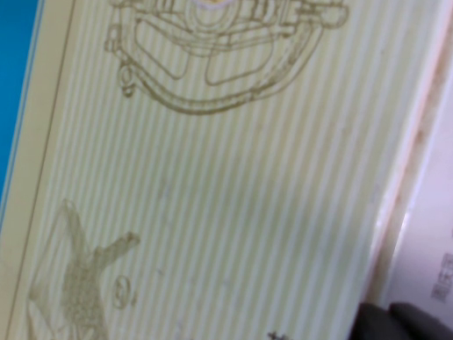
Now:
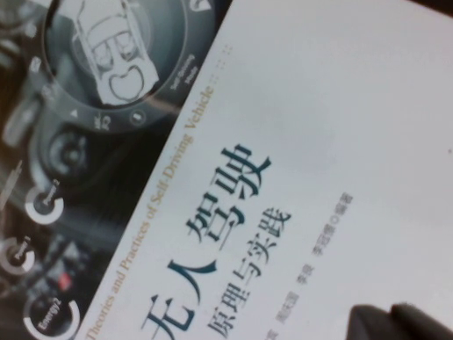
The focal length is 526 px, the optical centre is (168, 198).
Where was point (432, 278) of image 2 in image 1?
out of view
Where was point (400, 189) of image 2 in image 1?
out of view
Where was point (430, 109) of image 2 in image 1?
out of view
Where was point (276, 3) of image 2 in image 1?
out of view
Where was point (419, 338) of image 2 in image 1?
on the gripper
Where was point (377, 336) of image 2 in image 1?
on the gripper
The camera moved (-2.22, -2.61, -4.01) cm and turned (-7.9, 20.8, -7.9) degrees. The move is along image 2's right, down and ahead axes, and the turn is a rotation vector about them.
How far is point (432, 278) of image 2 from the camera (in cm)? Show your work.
Match in image 1: out of view, so can't triangulate
Estimated depth ≈ 15.8 cm
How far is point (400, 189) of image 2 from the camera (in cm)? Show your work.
Match in image 1: out of view, so can't triangulate
Estimated depth ≈ 15.9 cm
